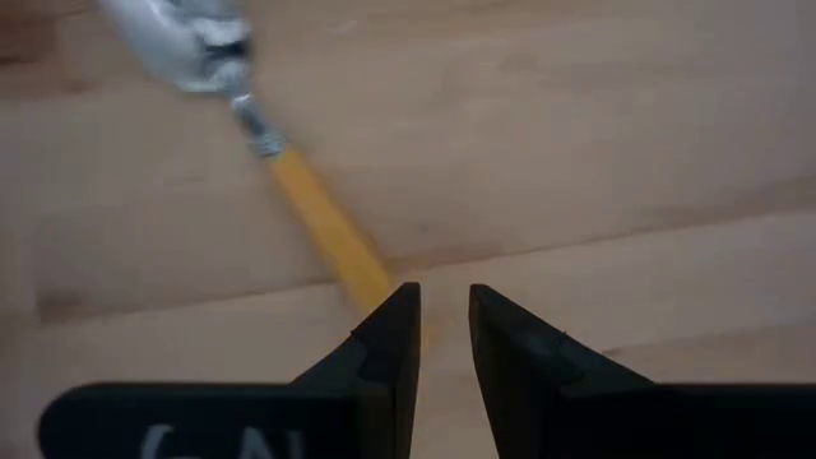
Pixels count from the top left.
What left/right and up/down correction puts the spoon near (x=313, y=209) dead ahead of the jaws? I need it in millimetres. -> left by 50, then up by 7
I'm aiming for the yellow handle near (x=364, y=276): left or right from here? -> left
Tell me whether the jaws would still fall short of the yellow handle near (x=364, y=276) once pushed 100 mm along their axis. Reply YES or NO. -> NO.
